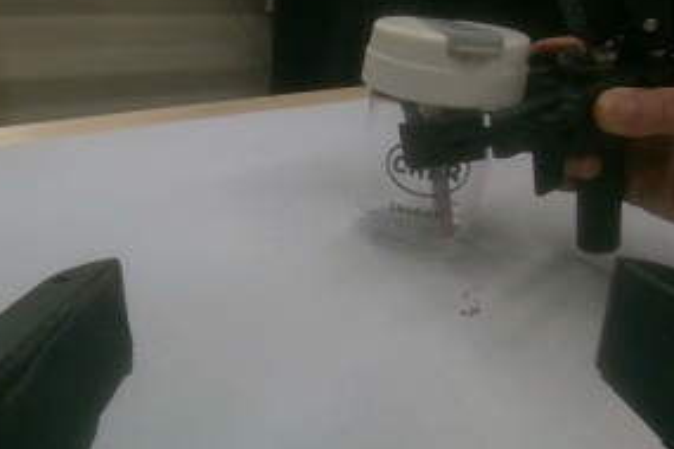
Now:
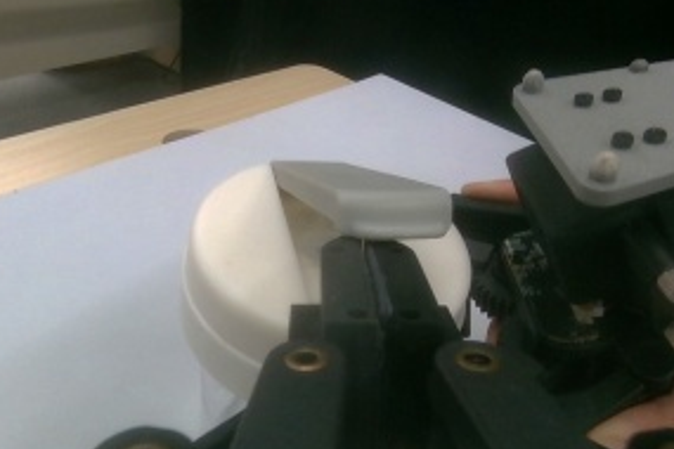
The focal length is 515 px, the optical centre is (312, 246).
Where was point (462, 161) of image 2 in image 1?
hidden
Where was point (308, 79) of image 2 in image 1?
hidden
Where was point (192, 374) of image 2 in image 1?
[336, 199]
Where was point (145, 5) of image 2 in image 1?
[241, 73]
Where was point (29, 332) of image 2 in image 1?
[225, 173]
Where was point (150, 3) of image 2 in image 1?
[245, 71]
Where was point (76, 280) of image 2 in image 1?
[250, 156]
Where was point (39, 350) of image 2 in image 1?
[234, 181]
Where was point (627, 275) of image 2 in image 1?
[618, 20]
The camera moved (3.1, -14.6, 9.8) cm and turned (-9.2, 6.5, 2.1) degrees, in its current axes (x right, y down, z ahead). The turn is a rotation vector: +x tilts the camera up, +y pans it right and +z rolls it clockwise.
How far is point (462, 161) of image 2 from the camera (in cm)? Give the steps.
Same point in image 1: hidden, so can't triangulate
Estimated depth ≈ 44.0 cm
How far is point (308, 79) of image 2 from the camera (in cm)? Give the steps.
Same point in image 1: hidden, so can't triangulate
Estimated depth ≈ 58.8 cm
